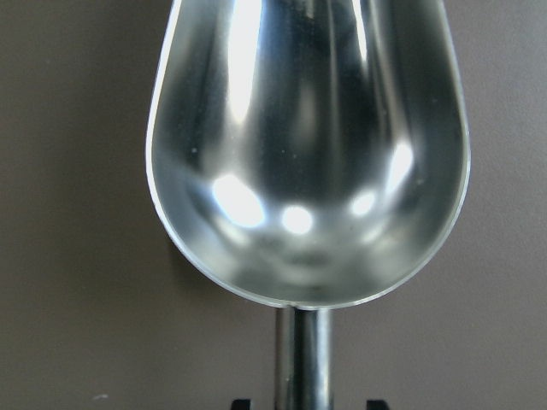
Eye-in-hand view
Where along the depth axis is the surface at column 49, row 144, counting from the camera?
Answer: 0.160 meters
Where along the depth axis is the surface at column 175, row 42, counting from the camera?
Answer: 0.123 meters
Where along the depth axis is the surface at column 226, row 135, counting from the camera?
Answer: 0.140 meters
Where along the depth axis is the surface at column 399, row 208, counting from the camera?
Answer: 0.138 meters
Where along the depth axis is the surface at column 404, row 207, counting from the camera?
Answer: 0.137 meters
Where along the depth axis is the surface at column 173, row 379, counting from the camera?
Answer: 0.171 meters
